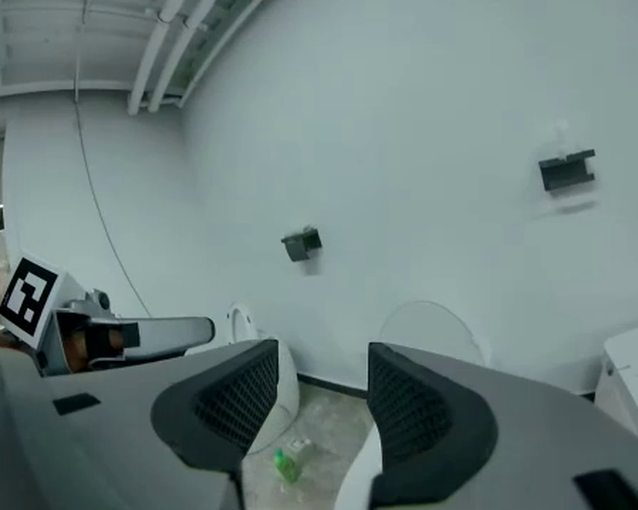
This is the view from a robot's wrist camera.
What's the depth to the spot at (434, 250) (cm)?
79 centimeters.
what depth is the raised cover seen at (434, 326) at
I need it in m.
0.57 meters.
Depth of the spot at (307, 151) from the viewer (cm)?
98 centimeters.
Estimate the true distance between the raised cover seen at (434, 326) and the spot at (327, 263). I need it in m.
0.64 meters.
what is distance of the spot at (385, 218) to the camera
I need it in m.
0.87 meters.
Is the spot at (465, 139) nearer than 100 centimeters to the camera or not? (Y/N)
Y.
